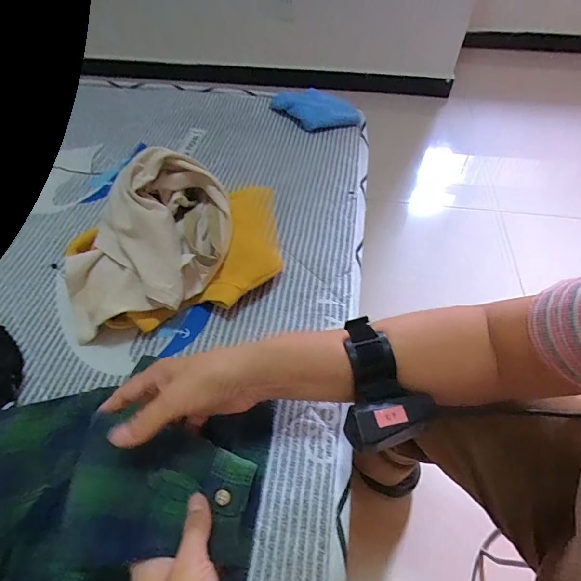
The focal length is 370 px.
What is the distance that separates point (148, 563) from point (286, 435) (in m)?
0.15

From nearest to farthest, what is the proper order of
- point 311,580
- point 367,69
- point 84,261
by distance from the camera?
point 311,580 < point 84,261 < point 367,69

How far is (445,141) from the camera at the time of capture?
2.38m

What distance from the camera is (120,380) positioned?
39.2 centimetres

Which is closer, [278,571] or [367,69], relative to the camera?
[278,571]

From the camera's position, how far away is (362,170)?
2.013 ft

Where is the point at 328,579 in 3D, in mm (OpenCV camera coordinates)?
(30, 230, 293)

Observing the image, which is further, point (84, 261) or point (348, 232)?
point (348, 232)

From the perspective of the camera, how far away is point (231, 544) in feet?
0.92

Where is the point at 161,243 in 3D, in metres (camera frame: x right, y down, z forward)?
(-0.141, -0.051, 0.402)

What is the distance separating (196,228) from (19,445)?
0.27 metres

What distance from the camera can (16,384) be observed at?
385mm

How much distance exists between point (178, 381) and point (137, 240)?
188mm

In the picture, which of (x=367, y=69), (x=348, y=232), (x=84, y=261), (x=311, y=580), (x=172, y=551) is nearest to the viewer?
(x=172, y=551)

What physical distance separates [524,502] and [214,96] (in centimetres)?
83.9

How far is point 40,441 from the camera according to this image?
0.33 m

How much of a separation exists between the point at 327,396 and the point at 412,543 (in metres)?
0.56

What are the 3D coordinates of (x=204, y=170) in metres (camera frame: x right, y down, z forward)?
(-0.100, -0.140, 0.429)

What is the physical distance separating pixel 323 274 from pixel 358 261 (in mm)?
57

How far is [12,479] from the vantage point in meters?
0.31

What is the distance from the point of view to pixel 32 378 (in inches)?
15.61

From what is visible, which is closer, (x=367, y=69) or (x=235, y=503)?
(x=235, y=503)

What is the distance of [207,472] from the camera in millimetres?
301
